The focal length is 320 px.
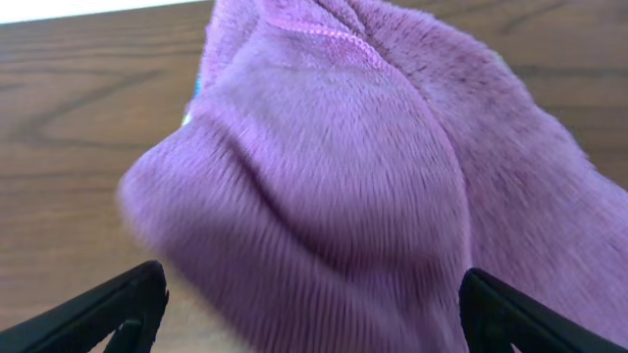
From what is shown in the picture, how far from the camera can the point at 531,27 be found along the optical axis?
20.9 cm

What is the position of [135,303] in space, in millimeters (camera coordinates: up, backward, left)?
(-32, -80, 44)

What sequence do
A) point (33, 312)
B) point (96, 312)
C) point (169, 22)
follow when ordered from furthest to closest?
point (169, 22) → point (33, 312) → point (96, 312)

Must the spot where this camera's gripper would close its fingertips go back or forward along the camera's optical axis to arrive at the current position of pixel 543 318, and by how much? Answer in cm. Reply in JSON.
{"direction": "back", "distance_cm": 3.0}

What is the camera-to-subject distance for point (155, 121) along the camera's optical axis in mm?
219

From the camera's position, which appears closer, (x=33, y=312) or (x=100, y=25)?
(x=33, y=312)

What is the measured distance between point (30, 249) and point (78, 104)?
10.4 cm

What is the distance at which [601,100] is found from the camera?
0.189m

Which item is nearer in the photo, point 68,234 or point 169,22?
point 68,234

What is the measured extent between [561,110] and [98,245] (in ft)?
0.967

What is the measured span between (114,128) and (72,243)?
8.0cm

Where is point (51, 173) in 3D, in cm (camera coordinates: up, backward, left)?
(0.1, -21.6, 17.8)

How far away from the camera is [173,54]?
0.236 metres

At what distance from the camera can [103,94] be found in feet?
0.759

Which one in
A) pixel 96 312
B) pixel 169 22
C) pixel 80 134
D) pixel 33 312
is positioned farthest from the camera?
pixel 169 22

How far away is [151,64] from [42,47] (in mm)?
100

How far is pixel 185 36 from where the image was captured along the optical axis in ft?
0.786

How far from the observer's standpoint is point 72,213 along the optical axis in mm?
205

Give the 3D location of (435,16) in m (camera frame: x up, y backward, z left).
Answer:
(0.111, -0.221, -0.087)

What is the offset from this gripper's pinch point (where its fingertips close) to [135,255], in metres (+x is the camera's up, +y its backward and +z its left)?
(-0.014, -0.097, 0.106)

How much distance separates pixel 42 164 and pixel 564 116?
340mm

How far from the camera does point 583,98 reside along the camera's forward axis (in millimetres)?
190

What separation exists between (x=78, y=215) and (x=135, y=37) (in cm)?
14.0

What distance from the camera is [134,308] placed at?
0.079 meters

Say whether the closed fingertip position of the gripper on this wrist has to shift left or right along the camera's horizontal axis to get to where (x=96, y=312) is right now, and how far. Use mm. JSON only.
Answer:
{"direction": "left", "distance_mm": 45}

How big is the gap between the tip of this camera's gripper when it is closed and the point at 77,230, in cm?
18.3
